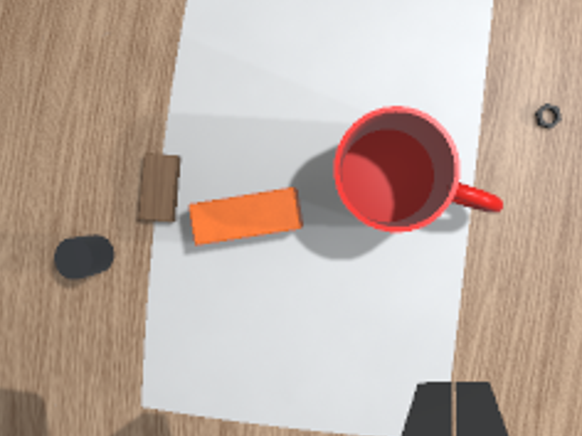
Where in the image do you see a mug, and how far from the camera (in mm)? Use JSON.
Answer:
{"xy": [403, 171], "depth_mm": 475}

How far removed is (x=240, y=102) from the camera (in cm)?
48.7

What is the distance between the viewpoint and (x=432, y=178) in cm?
47.3

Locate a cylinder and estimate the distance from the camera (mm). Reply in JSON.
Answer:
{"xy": [82, 257], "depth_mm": 453}

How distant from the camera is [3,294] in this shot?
0.506 meters

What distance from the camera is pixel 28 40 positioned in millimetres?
500

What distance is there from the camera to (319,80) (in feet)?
1.583

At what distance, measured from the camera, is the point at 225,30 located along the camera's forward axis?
487 mm

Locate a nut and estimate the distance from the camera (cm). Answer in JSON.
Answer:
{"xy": [556, 114], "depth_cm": 46.4}

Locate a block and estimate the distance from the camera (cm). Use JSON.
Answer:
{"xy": [245, 215], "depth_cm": 44.8}

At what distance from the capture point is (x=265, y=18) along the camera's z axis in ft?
1.590
